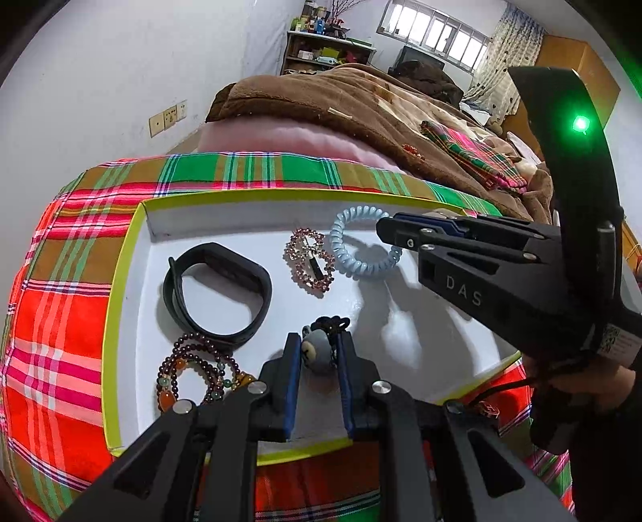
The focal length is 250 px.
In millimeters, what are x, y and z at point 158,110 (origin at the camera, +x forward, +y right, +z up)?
(685, -655, 683)

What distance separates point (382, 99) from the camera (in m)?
0.54

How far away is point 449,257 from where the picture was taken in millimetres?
95

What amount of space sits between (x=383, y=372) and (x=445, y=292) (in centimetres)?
6.7

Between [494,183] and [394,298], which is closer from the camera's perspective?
[394,298]

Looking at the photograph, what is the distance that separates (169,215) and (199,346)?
0.307 feet

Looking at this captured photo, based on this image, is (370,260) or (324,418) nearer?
(324,418)

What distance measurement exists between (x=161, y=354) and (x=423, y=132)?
0.76 m

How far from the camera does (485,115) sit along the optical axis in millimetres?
1551

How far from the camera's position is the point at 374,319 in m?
0.15

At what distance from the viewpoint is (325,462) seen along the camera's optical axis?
10.2cm

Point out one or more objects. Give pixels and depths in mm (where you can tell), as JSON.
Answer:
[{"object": "light blue spiral hair tie", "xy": [353, 261]}, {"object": "dark bead bracelet", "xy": [193, 374]}, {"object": "pink rhinestone clip", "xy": [309, 261], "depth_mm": 164}, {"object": "small grey bear charm", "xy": [313, 353], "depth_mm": 113}, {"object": "black wristband", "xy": [217, 293], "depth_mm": 141}]

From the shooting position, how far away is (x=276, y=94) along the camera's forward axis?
317mm

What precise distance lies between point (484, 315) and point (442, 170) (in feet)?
1.36

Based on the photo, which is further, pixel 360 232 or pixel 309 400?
pixel 360 232

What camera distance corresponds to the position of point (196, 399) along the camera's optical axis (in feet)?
0.34

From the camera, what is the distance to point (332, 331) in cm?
12.6

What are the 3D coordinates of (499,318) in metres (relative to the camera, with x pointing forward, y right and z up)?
(0.070, 0.065, -0.015)
